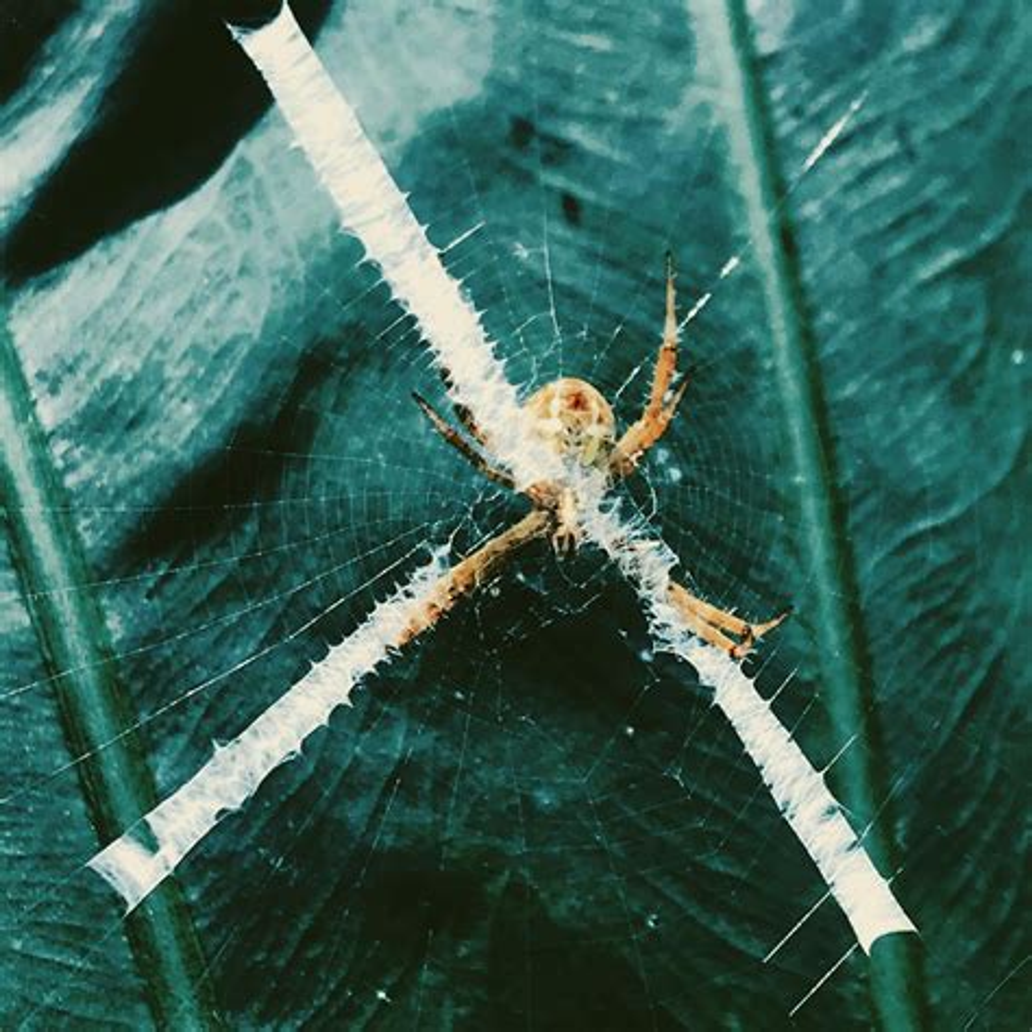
distance from the spider at (556,504) to point (930,92)? Tell me briefly.
=> The actual distance between the spider at (556,504) and point (930,92) is close to 4 centimetres.
Looking at this photo, what's the depth of the spider at (556,504)? Tell me briefly.
=> The range from the camera to the spider at (556,504) is 12 centimetres.
Find the real distance, not the image one, between point (223,848) and point (673,397). Tell me briefly.
=> The real-world distance between point (223,848) and point (673,397) is approximately 4 centimetres.
What distance is point (223,848) from the camera at? Tell me briefly.
=> The estimated depth of point (223,848) from the camera is 12 centimetres.
What's the z-distance of point (51,277) from the camera? Tell me briefly.
=> Relative to the camera, point (51,277) sits at a depth of 12 centimetres.
Estimate the camera's range to point (930,92). Tell me briefly.
=> Point (930,92) is at a depth of 11 centimetres.
For this image, determine the depth of point (673,397). Tell me briefly.
=> The camera is separated from point (673,397) by 12 centimetres.
